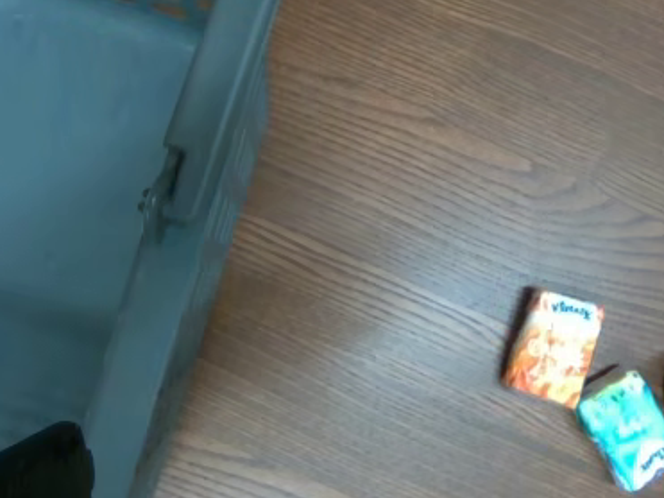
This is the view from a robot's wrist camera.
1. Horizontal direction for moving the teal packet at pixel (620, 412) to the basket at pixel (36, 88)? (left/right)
left
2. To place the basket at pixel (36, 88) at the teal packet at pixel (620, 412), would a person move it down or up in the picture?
down
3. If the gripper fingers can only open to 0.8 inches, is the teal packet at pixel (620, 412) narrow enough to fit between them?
no
